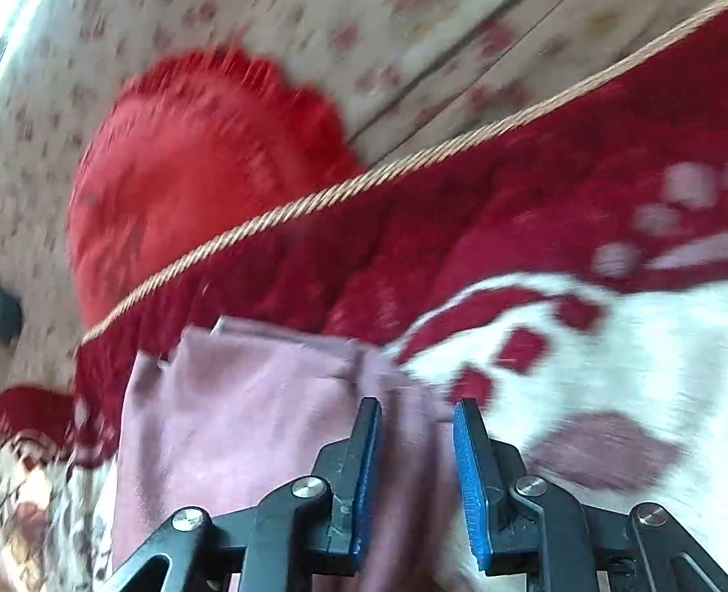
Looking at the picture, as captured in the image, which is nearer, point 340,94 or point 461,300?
point 461,300

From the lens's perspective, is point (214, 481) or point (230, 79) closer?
point (214, 481)

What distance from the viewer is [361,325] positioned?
218mm

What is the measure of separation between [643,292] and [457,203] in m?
0.113

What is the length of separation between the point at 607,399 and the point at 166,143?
326 mm

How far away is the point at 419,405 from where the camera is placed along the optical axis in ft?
0.514

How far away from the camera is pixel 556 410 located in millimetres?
128

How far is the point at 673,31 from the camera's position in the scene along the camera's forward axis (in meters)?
0.142

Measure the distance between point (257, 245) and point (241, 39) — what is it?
0.233 meters

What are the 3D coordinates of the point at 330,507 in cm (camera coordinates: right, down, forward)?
(-0.8, 4.4, 7.6)

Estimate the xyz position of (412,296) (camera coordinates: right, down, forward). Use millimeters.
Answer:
(26, 1, 211)

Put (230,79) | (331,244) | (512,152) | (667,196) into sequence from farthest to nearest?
(230,79), (331,244), (512,152), (667,196)

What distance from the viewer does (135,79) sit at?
0.982 feet

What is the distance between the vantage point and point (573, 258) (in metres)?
0.164

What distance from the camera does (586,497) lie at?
104 mm

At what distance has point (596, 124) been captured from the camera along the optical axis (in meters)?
0.176

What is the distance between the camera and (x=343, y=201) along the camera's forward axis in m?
0.237

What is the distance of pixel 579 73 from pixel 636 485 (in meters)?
0.276

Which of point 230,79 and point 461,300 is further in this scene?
point 230,79

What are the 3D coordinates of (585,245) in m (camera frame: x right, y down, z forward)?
(0.103, -0.025, 0.165)

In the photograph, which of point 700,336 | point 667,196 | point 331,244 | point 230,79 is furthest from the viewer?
point 230,79

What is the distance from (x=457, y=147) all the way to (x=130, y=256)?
0.270 metres

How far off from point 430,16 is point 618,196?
0.200 m
